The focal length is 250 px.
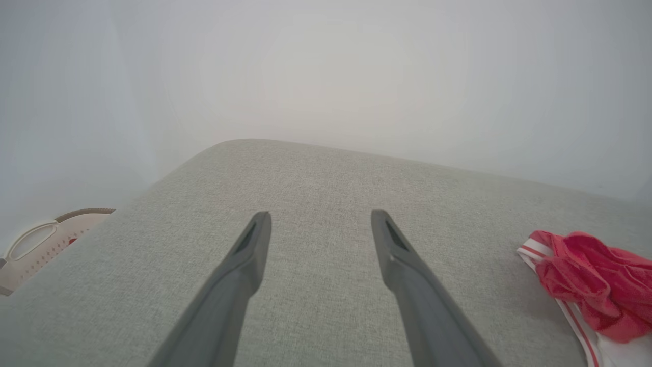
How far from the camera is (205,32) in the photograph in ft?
1.910

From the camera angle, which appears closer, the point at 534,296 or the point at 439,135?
the point at 534,296

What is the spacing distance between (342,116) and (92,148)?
2.176 feet

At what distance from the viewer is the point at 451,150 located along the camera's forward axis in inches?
24.11

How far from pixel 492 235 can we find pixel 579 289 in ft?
0.363

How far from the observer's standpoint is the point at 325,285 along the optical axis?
219 millimetres

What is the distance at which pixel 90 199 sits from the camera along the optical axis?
0.673 meters

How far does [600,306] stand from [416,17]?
52.6 cm

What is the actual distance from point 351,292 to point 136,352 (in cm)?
16.5

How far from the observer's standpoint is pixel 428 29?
1.648 feet

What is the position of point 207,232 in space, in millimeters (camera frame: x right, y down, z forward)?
(-127, 62, 270)

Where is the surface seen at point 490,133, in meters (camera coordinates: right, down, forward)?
(0.386, -0.097, 0.580)

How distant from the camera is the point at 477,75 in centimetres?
52.8

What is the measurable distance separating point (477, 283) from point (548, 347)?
2.55 inches

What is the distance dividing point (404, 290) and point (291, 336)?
6.00 inches

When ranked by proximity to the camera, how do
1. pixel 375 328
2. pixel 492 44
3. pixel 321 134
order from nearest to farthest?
1. pixel 375 328
2. pixel 492 44
3. pixel 321 134

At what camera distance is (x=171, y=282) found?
0.218 meters

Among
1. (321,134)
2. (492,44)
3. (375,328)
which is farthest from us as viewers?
(321,134)

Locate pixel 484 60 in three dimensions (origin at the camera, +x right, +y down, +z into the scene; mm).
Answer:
(333, -238, 513)

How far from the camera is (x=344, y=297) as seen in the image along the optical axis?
211 millimetres

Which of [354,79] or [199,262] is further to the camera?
[354,79]

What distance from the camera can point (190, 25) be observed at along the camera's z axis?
581mm

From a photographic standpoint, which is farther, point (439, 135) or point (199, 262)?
point (439, 135)
